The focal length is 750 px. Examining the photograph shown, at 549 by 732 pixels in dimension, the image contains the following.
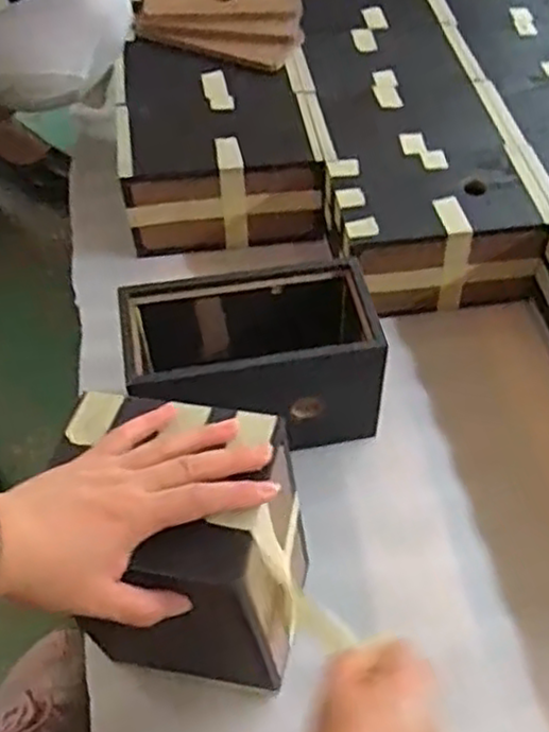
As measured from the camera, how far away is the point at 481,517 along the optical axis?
2.276ft

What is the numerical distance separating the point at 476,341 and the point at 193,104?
43.5cm

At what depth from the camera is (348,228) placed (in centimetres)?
76.1

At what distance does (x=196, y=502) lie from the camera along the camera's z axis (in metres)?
0.42

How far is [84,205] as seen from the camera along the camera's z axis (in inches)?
42.76

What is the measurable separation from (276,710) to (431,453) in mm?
287

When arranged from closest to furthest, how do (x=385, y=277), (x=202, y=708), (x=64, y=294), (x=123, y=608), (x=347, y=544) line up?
(x=123, y=608), (x=202, y=708), (x=347, y=544), (x=385, y=277), (x=64, y=294)

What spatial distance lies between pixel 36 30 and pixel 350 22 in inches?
16.42

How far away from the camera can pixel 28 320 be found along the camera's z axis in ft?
3.41

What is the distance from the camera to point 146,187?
0.83 metres

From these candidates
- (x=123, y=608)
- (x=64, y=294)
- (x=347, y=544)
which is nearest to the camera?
(x=123, y=608)

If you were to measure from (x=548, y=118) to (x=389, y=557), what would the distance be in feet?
1.81

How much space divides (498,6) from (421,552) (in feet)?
2.58

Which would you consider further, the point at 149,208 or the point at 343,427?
the point at 149,208

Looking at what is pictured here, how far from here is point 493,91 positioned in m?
0.91

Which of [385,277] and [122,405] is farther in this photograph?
[385,277]

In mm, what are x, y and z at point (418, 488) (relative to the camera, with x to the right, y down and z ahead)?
(137, 117, 702)

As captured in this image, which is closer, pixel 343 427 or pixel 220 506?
pixel 220 506

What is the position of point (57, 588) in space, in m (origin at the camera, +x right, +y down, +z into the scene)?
(-0.112, 0.116, 0.397)

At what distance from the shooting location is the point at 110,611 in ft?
1.34

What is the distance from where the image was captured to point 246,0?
39.53 inches

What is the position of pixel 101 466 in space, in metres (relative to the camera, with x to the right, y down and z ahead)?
(-0.097, 0.057, 0.434)

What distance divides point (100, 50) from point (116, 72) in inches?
5.47
